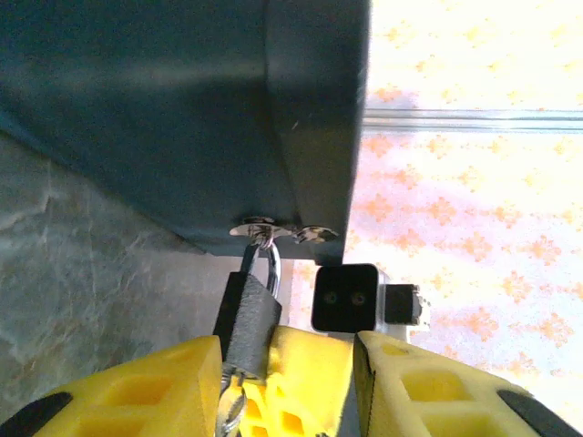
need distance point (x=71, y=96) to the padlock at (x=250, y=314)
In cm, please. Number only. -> 7.7
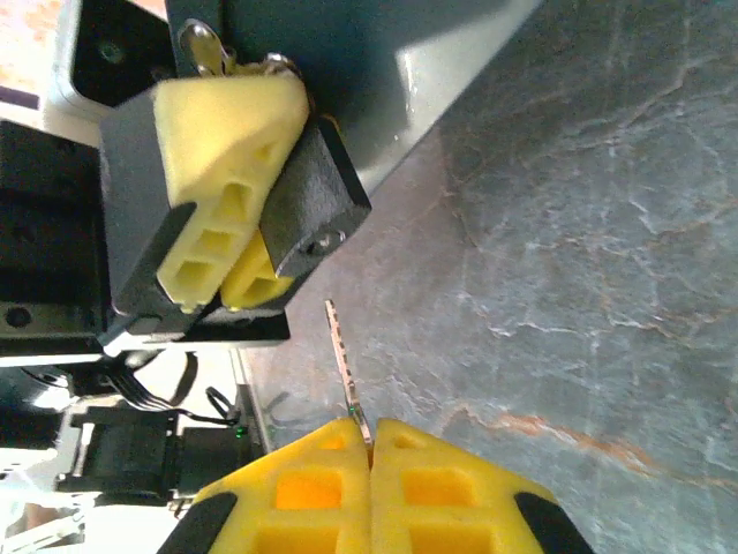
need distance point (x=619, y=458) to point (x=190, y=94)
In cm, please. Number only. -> 13.6
